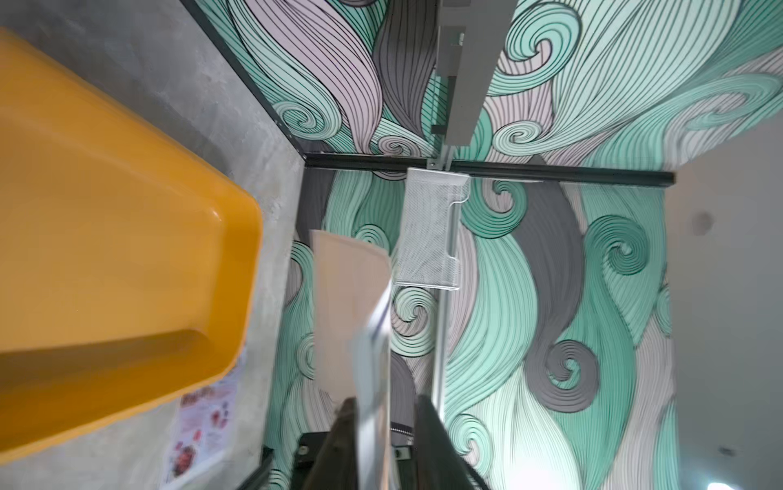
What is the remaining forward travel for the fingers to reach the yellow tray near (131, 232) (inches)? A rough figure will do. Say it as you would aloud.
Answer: Nine inches
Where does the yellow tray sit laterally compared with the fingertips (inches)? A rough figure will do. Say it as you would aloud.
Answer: Eleven inches to the left
